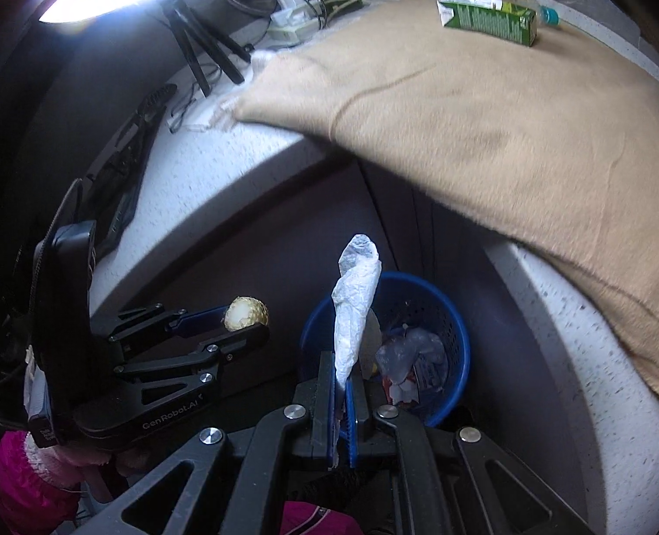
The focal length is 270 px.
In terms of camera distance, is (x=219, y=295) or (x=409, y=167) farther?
(x=219, y=295)

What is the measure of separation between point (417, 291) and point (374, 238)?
0.104m

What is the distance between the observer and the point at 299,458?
0.205 feet

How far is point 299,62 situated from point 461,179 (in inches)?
8.13

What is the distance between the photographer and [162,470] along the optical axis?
0.045m

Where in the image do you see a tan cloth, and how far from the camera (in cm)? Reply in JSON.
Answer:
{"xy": [484, 115], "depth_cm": 12.1}

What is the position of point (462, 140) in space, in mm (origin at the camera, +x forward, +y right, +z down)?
(120, 70, -69)

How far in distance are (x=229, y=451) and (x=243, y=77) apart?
1.359ft

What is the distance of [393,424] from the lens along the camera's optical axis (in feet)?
0.226

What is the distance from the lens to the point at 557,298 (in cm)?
8.9

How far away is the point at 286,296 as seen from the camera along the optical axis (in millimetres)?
418

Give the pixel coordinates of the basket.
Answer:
[452,333]

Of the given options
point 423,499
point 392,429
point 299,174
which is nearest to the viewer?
point 423,499

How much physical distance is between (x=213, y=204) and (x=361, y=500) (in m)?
0.950

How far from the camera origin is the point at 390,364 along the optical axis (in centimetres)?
48.9

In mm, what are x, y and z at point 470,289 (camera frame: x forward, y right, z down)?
(281, 162, 23)

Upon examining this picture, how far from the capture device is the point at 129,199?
275 mm

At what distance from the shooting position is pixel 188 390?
0.110 metres

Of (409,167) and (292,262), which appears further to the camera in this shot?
(292,262)

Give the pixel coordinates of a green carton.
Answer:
[488, 17]
